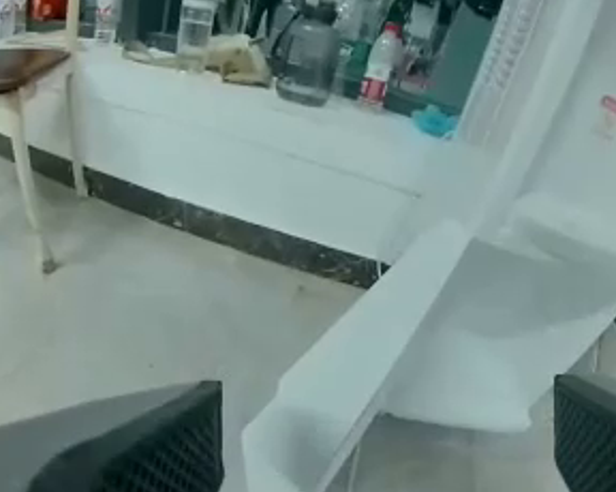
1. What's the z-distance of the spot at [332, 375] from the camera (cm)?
16.6 centimetres.
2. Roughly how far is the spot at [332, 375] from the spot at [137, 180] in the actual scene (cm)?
86.5 centimetres.
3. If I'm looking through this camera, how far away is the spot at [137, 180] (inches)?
33.5 inches.
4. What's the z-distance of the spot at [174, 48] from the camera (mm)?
947 millimetres.
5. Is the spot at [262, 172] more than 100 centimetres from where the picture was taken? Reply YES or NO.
NO.
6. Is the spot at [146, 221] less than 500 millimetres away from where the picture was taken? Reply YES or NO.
NO.
